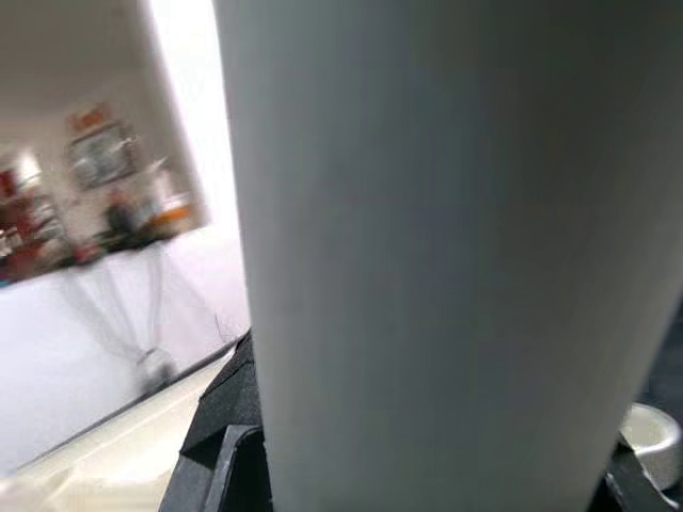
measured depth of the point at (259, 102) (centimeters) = 4.0
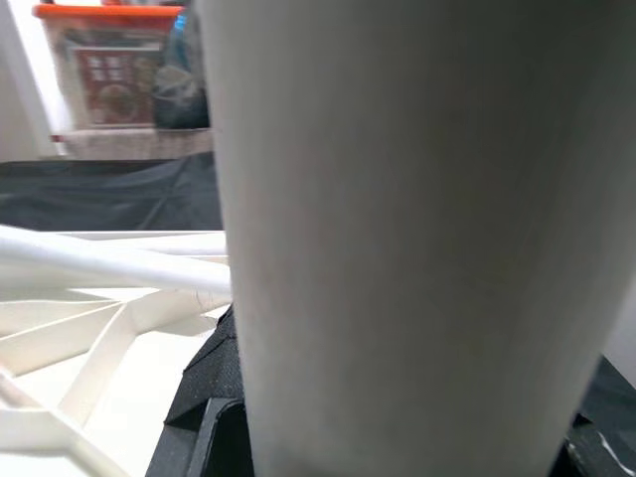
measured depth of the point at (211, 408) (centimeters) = 6.2
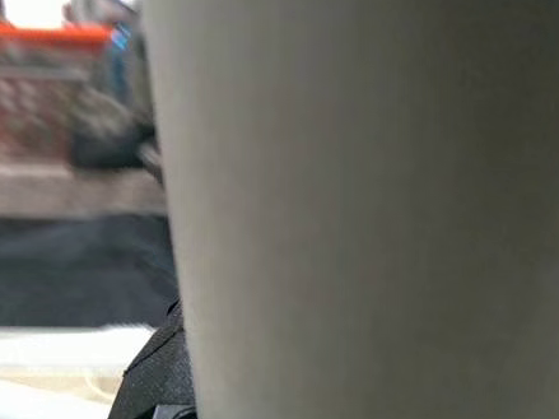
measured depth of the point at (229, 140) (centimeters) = 4.7
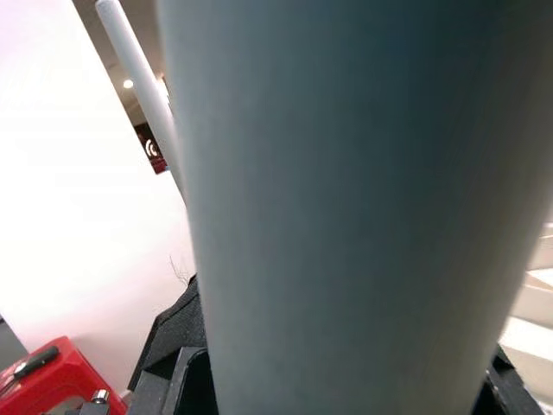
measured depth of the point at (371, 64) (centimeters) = 4.3
